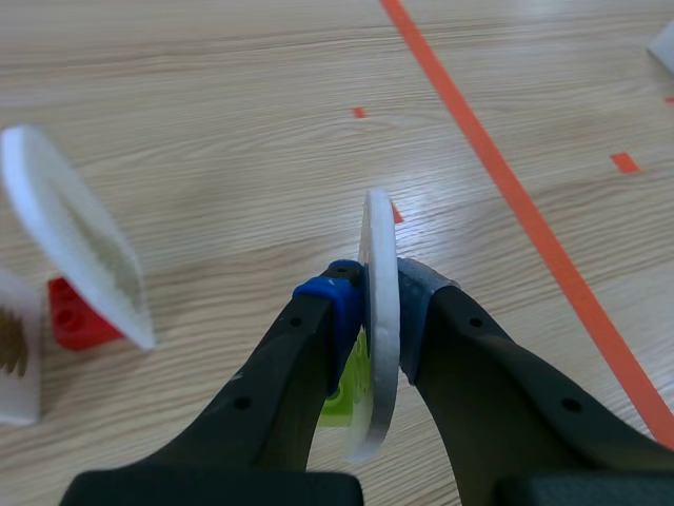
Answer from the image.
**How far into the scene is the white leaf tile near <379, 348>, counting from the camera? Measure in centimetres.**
About 11.6 centimetres from the camera.

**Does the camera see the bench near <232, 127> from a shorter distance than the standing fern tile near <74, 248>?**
No.

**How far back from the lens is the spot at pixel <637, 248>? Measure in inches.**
It's about 10.9 inches away.

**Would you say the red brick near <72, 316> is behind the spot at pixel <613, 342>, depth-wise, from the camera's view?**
No.

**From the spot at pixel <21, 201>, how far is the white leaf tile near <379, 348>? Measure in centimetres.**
Straight line: 10.9 centimetres.

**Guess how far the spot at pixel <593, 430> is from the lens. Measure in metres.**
The spot at pixel <593, 430> sits about 0.073 metres away.

